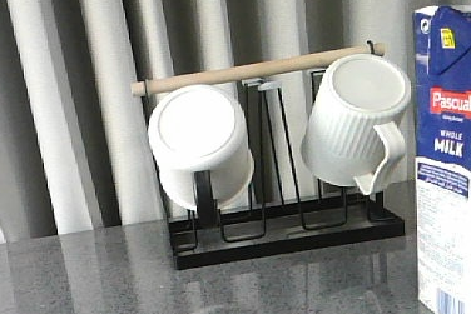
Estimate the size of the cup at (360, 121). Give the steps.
Physical size ≈ 11.7 cm
Edges: (341, 185), (380, 58)
Size in the image = sqrt((380 - 341)^2 + (185 - 58)^2) = 133 px
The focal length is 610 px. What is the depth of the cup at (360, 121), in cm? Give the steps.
Depth = focal length * physical size / size in the image = 610 * 11.7 / 133 = 53.7 cm
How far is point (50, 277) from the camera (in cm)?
62.7
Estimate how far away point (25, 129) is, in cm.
76.7
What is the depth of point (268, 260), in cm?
57.4
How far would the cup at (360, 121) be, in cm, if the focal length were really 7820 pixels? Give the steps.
Depth = focal length * physical size / size in the image = 7820 * 11.7 / 133 = 687.9 cm
